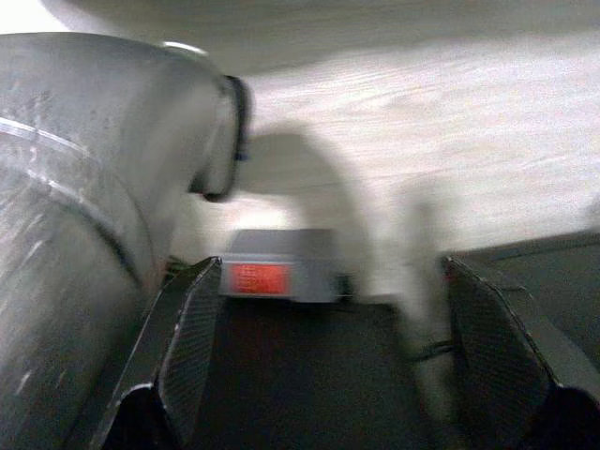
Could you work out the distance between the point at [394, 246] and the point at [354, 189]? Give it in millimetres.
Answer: 127
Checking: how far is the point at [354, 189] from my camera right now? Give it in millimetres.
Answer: 621
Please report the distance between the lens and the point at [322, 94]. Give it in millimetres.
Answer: 566
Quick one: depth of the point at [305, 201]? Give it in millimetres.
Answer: 625
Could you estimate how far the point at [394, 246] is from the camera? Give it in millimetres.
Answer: 660
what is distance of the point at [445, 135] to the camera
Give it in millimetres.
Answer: 589
